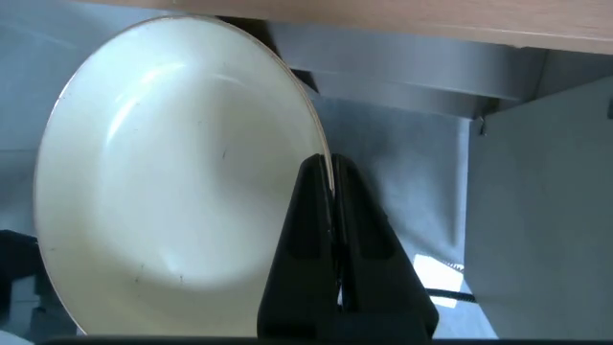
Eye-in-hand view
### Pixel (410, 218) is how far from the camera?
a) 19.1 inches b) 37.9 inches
b) 37.9 inches

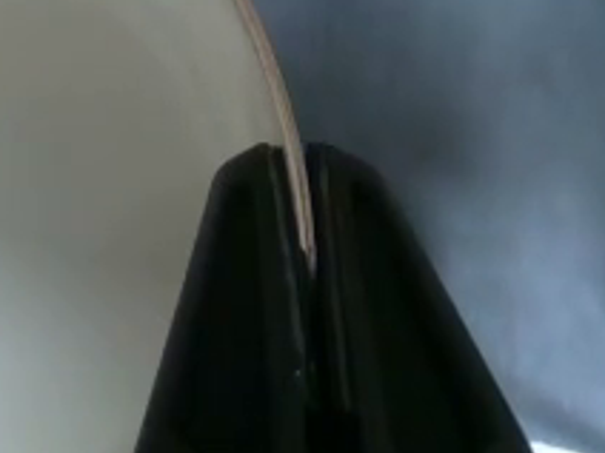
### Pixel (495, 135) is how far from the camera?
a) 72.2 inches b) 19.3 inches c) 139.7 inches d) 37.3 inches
d) 37.3 inches

